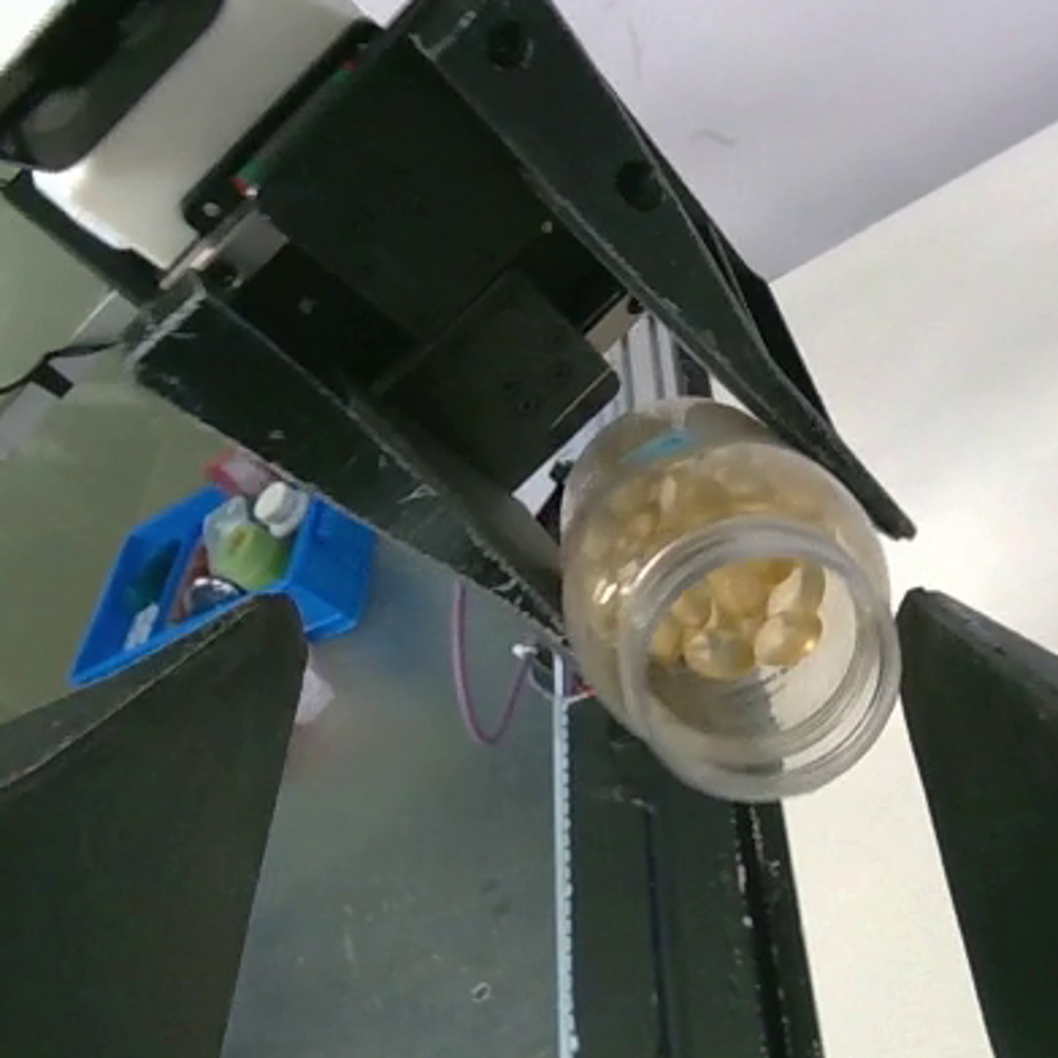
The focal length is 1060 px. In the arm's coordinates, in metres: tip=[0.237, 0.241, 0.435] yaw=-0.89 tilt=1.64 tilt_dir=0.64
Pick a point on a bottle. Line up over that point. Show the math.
Bottle: pixel (731, 629)
Where the gripper would land: (615, 622)
Gap right in the picture: about 0.013 m
Gap up in the picture: about -0.001 m
Picture right, in the arm's axes = (cos(yaw), sin(yaw)) = (cos(-0.89), sin(-0.89)) = (0.629, -0.777)
Picture up, in the arm's axes = (-sin(yaw), cos(yaw)) = (0.777, 0.629)
Move = gap right * picture right + gap up * picture up = 0.013 * (0.629, -0.777) + (-0.001) * (0.777, 0.629) = (0.007, -0.011) m
Target = tip + move = (0.237, 0.241) + (0.007, -0.011) = (0.244, 0.230) m
Length of the move = sqrt(0.007^2 + (-0.011)^2) = 0.013 m
Lined up to begin with (within 0.02 m)? 0.013 < 0.02, so yes
